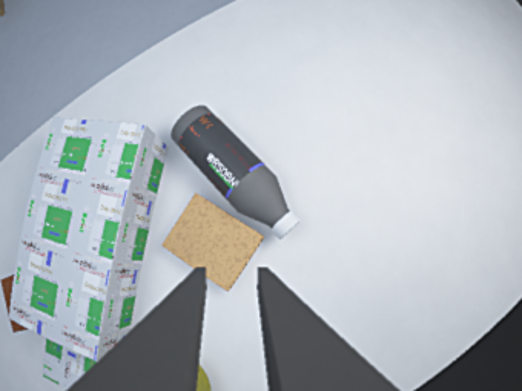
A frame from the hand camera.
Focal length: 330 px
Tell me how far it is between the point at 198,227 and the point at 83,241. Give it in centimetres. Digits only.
12.3
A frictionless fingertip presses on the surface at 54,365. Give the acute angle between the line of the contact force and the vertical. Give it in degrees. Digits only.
0
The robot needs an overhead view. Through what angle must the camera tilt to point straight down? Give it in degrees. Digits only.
12
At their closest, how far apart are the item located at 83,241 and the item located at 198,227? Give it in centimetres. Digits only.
2.5
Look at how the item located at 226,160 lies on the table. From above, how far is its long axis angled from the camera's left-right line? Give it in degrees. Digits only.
48
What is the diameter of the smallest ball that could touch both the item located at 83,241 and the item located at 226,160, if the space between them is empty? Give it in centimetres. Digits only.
1.4
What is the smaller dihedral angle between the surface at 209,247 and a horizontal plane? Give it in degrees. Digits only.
0
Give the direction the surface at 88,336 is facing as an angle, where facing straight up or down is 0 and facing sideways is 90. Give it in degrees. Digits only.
0
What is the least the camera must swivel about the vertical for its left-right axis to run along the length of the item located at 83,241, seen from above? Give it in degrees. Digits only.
80
